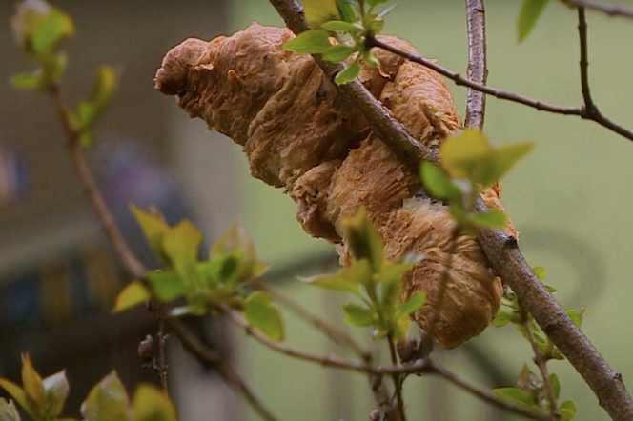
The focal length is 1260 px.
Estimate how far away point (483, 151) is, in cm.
37.2
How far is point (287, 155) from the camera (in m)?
0.56
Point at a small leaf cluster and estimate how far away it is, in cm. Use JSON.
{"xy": [202, 274], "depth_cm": 39.9}
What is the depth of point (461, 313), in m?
0.48
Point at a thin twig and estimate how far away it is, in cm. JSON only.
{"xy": [313, 319], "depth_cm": 40.8}
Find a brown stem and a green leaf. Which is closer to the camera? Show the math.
Brown stem: pixel (541, 369), depth ≈ 54.9 cm
Green leaf: pixel (363, 239), depth ≈ 39.7 cm
Depths: 39.7 < 54.9
Answer: green leaf
